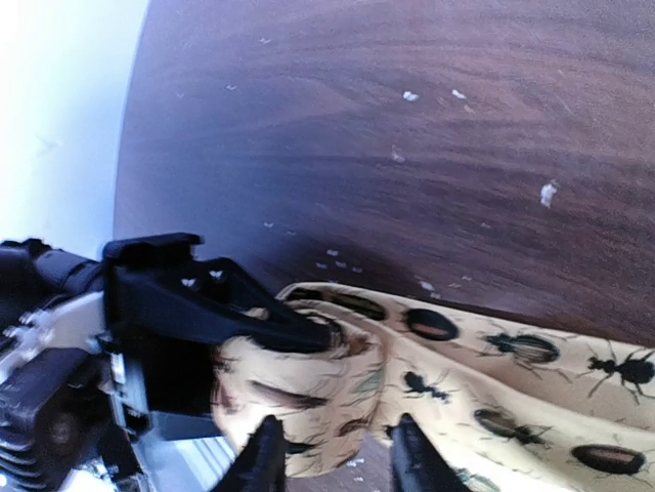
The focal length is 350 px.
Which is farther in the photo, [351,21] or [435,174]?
[351,21]

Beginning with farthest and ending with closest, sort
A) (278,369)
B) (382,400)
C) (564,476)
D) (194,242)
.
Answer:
(194,242)
(382,400)
(278,369)
(564,476)

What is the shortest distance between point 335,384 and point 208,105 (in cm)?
24.6

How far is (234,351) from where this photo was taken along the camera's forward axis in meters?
0.12

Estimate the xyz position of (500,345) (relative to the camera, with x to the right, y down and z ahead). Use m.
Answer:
(0.057, 0.034, 0.104)

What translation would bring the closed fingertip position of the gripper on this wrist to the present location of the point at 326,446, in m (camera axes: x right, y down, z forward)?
(-0.004, 0.021, 0.023)

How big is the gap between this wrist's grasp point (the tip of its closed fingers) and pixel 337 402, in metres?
0.02

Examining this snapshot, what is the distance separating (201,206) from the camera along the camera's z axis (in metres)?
0.27

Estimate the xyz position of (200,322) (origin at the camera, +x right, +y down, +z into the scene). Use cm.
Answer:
(-5.1, 3.0, 12.4)

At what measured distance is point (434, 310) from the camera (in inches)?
4.88

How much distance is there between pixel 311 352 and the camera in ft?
0.41

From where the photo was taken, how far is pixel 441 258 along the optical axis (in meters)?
0.12

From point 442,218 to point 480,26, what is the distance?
76 mm

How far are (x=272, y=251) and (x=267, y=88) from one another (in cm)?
10.1

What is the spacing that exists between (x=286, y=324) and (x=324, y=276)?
3.7cm

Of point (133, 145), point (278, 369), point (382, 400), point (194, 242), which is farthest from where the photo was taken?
point (133, 145)

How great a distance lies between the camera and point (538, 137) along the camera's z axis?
9.5 cm

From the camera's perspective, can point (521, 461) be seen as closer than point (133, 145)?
Yes

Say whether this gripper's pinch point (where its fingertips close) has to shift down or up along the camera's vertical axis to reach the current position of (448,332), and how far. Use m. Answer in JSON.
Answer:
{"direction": "up", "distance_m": 0.022}

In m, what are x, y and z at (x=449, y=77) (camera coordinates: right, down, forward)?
(0.044, -0.063, 0.116)

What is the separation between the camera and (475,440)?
0.296 ft

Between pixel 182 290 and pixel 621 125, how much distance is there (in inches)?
6.53

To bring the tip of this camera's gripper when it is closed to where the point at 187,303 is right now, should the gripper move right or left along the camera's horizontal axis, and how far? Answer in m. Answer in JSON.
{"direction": "left", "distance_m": 0.057}

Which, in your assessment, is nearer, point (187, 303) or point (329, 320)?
point (187, 303)

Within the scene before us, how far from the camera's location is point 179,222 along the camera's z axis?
1.005ft

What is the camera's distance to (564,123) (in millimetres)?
88

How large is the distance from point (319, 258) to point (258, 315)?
4.1 cm
